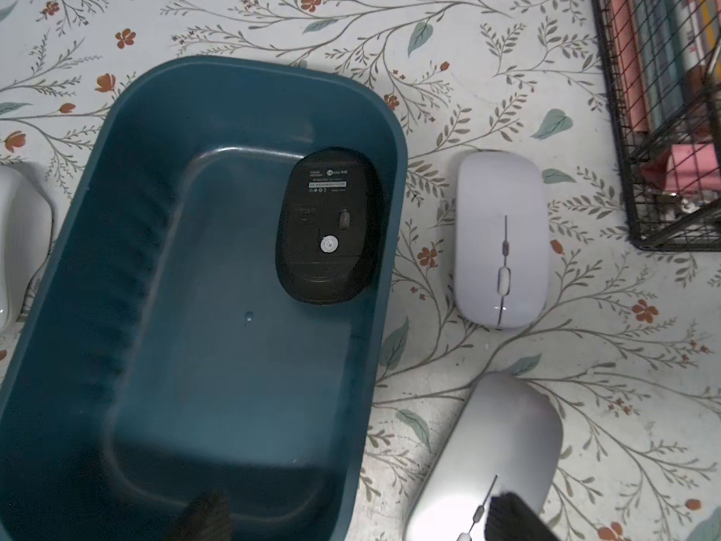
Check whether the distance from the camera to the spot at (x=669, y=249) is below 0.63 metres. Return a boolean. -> True
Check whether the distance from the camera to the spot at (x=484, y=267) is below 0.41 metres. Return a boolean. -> True
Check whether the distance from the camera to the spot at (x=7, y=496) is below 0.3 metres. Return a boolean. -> True
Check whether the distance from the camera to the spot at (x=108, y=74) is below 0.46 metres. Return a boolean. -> True
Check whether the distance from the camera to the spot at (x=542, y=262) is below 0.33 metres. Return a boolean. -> True
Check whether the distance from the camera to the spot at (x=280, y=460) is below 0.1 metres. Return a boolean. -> False
